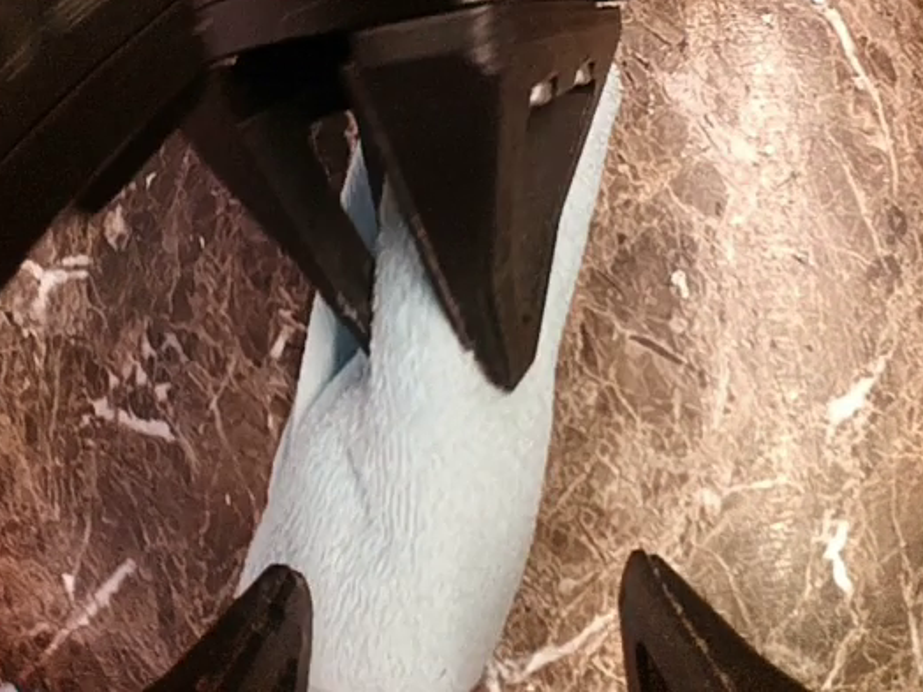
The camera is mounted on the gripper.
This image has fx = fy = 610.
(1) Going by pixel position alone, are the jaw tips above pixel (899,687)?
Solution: yes
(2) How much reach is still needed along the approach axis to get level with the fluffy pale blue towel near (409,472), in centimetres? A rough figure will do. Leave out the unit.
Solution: 2
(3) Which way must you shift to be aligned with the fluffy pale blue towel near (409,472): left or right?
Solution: left
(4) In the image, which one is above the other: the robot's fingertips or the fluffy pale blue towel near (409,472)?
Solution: the fluffy pale blue towel near (409,472)
